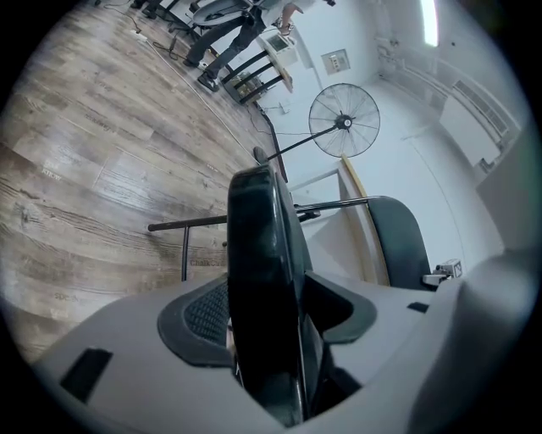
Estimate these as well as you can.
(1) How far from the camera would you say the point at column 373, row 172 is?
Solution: 1.45 meters.
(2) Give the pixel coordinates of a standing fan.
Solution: column 343, row 121
